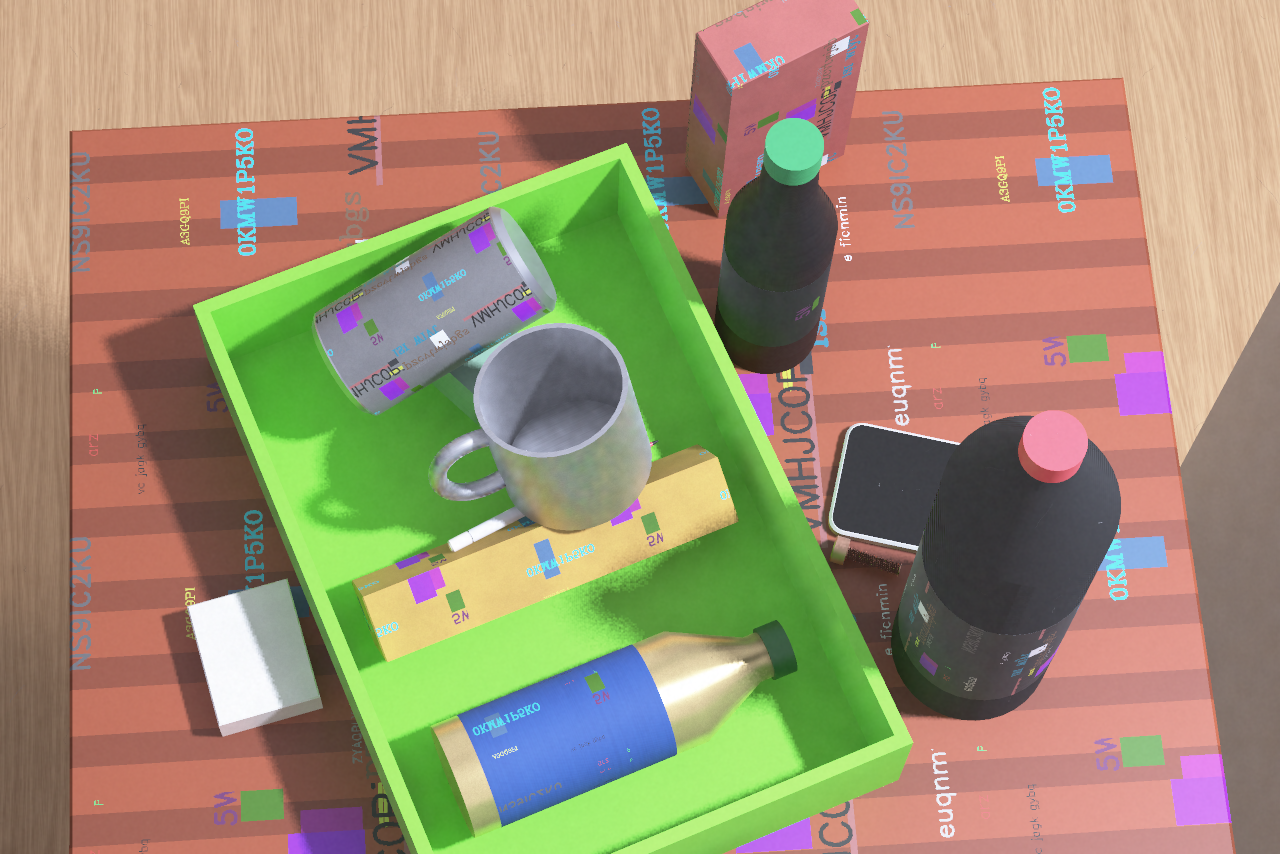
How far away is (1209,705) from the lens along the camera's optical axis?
1.654 meters

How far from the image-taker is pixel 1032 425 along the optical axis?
1377mm

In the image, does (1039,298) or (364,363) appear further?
(1039,298)

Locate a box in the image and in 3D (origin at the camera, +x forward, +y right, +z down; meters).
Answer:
(539,558), at (1.625, -0.055, 0.071)

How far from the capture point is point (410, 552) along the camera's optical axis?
167.3cm

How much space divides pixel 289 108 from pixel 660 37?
35.6 centimetres

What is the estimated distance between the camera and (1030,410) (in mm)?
1717

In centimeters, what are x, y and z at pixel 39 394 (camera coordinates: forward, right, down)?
(268.0, -53.8, -2.9)

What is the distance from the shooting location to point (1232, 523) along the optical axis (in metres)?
2.306

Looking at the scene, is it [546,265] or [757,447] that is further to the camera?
[546,265]

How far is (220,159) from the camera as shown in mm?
1763

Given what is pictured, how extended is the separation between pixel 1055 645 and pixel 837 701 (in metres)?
0.142

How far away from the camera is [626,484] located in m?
1.603

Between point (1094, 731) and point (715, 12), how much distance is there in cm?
133.1

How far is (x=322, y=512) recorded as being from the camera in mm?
1680

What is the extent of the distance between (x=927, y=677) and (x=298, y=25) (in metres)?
1.401

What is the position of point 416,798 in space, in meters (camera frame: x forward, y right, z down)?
(1.621, -0.121, 0.201)
